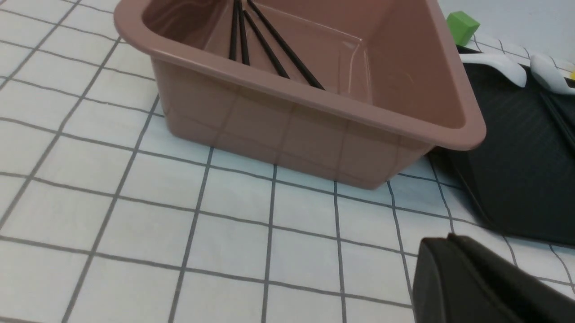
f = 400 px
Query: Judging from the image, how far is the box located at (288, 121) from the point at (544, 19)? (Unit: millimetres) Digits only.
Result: 565
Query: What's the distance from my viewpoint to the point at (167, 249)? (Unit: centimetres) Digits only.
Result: 22.9
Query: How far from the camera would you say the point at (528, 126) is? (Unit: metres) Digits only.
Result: 0.454
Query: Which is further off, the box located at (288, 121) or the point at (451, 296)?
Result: box located at (288, 121)
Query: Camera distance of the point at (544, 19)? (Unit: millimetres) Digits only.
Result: 614
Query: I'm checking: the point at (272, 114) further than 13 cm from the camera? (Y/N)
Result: Y.
